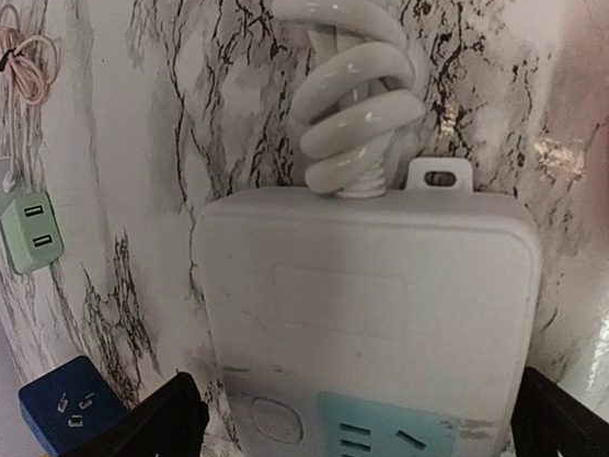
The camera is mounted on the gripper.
<question>In pixel coordinates where y counts downward from the top row, which of the green cube at pixel x=35, y=229 or the blue cube socket at pixel x=69, y=406 has the larger y value?</question>
<answer>the blue cube socket</answer>
<question>Answer false or true: in the wrist camera view, the gripper is to the left of the green cube at pixel x=35, y=229.</question>
<answer>false</answer>
<question>Which direction in the picture, left or right, would the green cube at pixel x=35, y=229 travel if it were pushed directly toward the gripper?</question>
<answer>right</answer>
